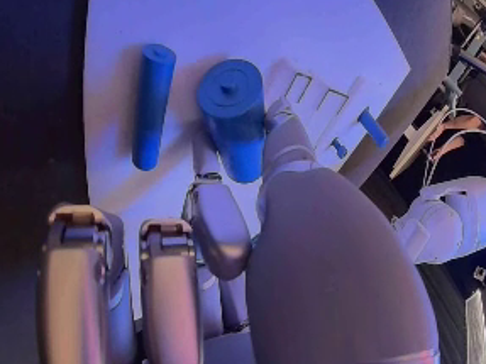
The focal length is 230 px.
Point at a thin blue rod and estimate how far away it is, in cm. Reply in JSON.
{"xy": [153, 102], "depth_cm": 8.7}
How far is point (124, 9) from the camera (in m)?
0.067
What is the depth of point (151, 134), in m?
0.096
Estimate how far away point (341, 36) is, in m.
0.154
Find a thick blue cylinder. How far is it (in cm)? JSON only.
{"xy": [231, 112], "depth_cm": 10.5}
